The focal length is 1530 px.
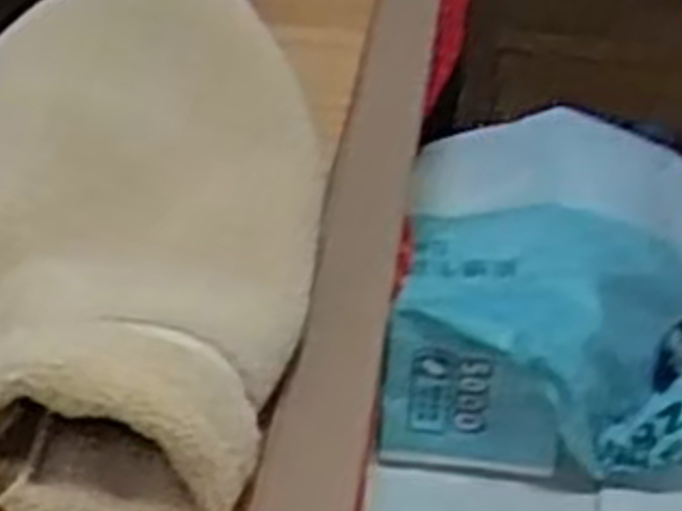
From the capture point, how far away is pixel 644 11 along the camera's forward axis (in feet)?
5.147

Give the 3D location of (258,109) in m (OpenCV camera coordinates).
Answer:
(-0.046, -0.082, 0.858)

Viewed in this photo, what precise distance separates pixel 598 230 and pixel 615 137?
0.175 meters

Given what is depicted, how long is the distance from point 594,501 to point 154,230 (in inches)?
29.65

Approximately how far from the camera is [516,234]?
144.2cm

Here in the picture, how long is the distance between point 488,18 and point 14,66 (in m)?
0.726

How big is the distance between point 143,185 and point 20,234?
6.7 centimetres

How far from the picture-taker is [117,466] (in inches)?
24.61

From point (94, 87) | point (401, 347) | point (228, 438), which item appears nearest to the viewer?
point (228, 438)

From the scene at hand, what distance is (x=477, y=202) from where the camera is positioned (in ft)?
4.798

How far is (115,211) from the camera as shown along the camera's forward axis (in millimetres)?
763

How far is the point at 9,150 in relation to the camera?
0.759m

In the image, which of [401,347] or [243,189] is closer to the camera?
[243,189]

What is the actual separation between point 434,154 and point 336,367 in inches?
31.35

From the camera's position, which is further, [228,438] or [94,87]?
[94,87]

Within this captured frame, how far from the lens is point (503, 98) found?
1.582 metres

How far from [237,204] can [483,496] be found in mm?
677

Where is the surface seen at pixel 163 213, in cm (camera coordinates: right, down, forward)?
(-8.9, -2.1, 76.9)

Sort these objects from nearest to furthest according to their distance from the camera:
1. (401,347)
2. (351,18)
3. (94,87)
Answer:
(94,87)
(351,18)
(401,347)

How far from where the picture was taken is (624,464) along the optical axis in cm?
142.5

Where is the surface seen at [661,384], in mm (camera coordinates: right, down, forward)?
(324, 131, 1551)

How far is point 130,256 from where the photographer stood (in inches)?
29.42

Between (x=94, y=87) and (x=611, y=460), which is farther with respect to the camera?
(x=611, y=460)
